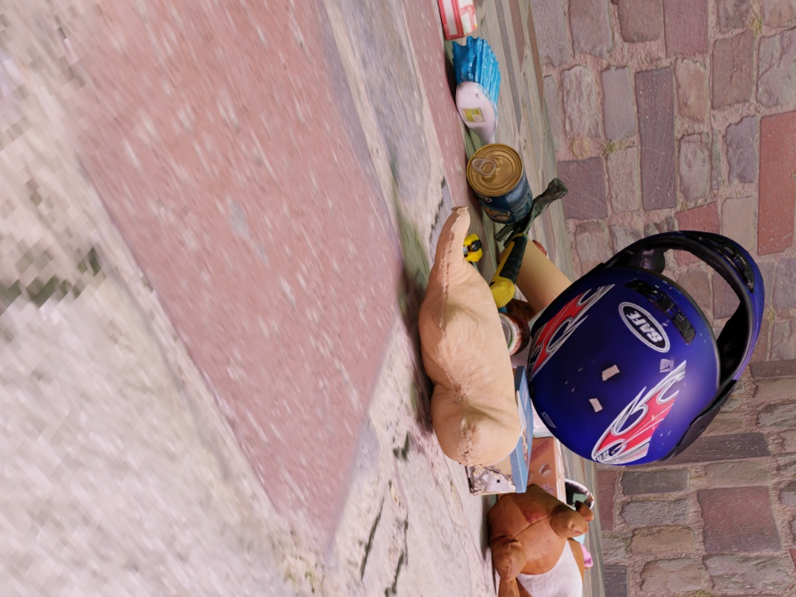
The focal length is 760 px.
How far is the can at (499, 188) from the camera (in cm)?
104.7
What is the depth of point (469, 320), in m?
0.63
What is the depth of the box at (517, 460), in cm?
86.5
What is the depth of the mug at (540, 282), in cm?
120.5
